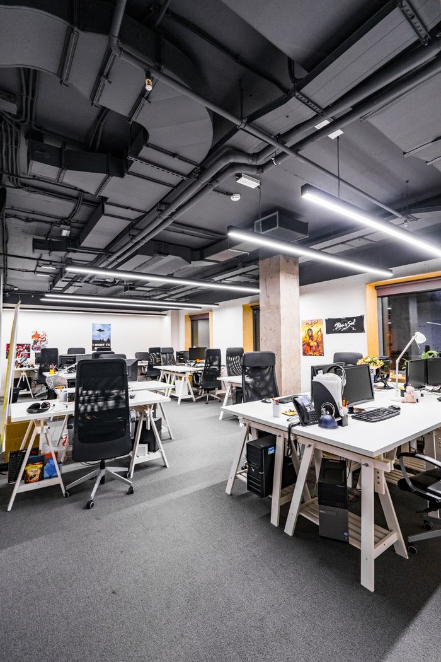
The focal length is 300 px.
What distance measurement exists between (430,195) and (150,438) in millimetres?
5159

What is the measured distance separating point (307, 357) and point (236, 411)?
16.3 ft

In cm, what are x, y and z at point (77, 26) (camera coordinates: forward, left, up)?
(177, 86, 182)

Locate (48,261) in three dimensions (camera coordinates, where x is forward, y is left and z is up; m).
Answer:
(7.01, 4.06, 1.65)

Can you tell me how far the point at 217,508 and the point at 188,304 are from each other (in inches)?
317

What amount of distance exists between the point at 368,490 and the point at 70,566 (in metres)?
2.05

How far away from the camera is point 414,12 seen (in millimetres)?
1656

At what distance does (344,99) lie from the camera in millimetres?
2209

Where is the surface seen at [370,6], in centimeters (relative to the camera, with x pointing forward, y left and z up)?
(172, -87, 188)

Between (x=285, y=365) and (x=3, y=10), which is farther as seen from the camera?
(x=285, y=365)

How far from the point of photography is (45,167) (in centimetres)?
323

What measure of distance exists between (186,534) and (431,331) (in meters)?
5.45

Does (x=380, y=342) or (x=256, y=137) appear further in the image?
(x=380, y=342)

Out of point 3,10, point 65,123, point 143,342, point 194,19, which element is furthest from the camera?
point 143,342

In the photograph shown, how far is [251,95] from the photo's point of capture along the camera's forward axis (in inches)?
102

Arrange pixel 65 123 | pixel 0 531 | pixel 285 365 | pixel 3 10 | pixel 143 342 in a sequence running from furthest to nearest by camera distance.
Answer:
pixel 143 342 → pixel 285 365 → pixel 65 123 → pixel 0 531 → pixel 3 10

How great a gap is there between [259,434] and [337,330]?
14.3ft

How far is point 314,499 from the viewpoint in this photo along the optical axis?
2574mm

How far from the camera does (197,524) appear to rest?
246 centimetres

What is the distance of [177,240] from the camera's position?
643 cm

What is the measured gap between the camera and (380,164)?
11.7 feet

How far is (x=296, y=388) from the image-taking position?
6.20 m
